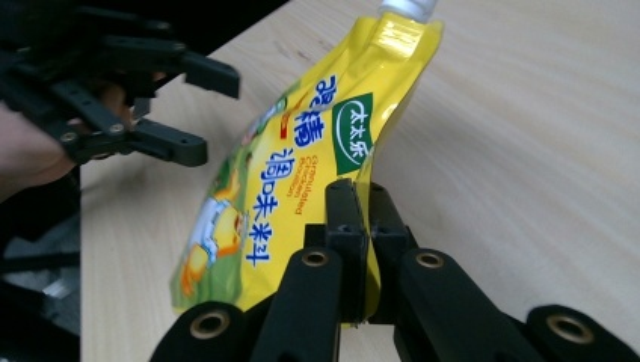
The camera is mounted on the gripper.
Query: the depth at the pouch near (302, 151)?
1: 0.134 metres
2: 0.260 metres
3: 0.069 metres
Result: 1
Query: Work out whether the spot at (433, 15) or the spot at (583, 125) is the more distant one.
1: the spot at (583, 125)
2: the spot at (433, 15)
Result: 2
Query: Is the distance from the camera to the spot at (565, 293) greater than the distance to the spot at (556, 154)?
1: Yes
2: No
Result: 2
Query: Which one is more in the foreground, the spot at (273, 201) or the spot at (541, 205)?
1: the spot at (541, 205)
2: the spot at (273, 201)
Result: 2
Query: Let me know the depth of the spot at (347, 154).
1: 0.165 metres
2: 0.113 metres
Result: 2
